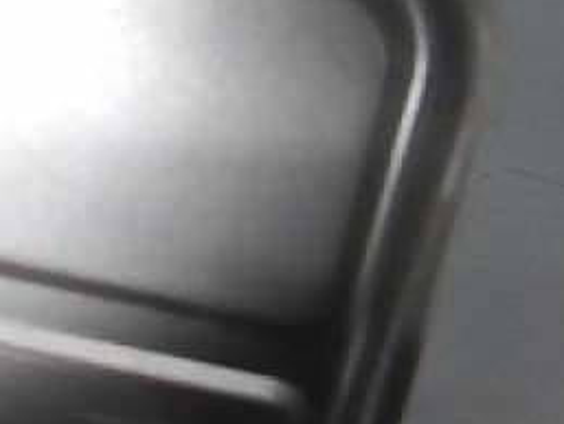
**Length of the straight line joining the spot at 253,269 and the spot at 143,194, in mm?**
Around 15 millimetres.

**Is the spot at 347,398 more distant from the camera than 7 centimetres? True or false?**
True.

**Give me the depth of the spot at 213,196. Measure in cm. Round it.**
Around 12 centimetres.

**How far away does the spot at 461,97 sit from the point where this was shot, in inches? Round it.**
Around 4 inches.

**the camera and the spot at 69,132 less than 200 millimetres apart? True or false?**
True.

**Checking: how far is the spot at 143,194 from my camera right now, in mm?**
Around 123 millimetres.

